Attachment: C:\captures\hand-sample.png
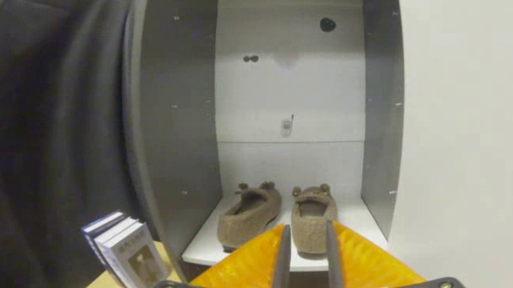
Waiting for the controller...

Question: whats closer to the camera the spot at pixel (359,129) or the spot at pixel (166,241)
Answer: The spot at pixel (166,241).

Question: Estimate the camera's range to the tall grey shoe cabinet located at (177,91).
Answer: 39.6cm.

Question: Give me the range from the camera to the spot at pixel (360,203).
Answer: 53.2cm.

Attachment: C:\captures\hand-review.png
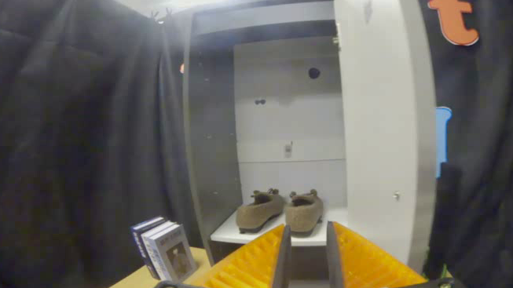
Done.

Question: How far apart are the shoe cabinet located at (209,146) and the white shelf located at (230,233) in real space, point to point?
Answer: 25.0cm.

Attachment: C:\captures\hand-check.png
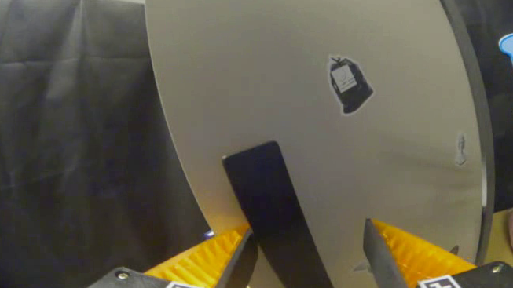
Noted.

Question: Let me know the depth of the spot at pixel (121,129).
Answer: 77.6cm.

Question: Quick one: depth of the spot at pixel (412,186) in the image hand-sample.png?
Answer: 26.3cm.

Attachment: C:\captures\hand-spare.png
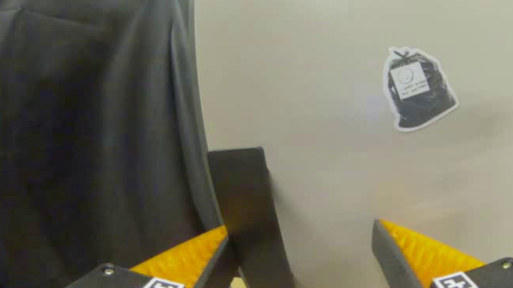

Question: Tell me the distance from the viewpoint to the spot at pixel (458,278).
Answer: 6.1cm.

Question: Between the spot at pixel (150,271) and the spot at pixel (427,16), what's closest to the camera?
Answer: The spot at pixel (150,271).

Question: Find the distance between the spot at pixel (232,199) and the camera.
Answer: 13.6cm.

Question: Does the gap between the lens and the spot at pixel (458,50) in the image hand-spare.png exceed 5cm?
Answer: Yes.

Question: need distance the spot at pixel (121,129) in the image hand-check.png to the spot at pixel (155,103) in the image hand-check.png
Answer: 18.3cm.

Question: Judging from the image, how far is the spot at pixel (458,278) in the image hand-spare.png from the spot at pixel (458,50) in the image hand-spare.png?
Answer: 15.5cm.

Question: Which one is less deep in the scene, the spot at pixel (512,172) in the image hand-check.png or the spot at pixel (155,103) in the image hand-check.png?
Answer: The spot at pixel (512,172) in the image hand-check.png.

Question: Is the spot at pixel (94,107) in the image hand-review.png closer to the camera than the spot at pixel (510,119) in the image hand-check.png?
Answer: No.

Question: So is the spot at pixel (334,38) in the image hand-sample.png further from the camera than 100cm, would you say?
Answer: No.

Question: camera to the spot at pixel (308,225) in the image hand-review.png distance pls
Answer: 57.3cm.

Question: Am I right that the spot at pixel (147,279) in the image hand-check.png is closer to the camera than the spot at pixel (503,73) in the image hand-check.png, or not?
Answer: Yes.

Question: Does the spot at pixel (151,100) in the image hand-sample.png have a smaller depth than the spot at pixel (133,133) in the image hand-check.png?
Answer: Yes.

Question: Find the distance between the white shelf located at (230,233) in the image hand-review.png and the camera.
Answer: 59.3cm.

